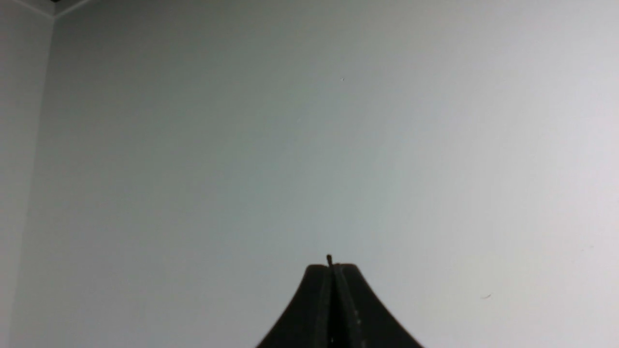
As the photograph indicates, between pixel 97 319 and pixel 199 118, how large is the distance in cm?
30.1

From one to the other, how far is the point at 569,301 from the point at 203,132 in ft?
1.46

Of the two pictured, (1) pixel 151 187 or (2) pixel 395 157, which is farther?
(1) pixel 151 187

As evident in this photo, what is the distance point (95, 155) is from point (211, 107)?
0.22 meters

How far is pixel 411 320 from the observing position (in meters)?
0.41

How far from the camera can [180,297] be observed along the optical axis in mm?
533

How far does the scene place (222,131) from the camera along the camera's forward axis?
0.56 metres

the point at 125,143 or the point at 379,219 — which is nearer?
the point at 379,219

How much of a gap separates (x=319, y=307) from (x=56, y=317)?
676mm

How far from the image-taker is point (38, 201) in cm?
70.6

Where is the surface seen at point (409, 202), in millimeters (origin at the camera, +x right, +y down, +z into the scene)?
(91, 20, 437)

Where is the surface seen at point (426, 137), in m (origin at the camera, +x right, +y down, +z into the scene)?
(0.108, -0.045, 0.440)

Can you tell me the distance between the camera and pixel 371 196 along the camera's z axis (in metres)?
0.46

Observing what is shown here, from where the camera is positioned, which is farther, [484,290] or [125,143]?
[125,143]

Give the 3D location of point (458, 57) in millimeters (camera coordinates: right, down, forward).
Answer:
(140, -125, 443)

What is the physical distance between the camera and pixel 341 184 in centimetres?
47.0

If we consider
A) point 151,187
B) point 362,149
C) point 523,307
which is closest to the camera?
point 523,307

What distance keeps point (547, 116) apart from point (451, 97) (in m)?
0.09

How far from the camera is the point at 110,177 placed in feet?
2.09

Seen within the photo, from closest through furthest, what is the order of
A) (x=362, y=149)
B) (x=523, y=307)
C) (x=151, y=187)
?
1. (x=523, y=307)
2. (x=362, y=149)
3. (x=151, y=187)

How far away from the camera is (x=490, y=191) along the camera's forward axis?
0.40 meters

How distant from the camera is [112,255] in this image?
1.970 ft

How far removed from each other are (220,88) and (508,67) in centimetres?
34.7
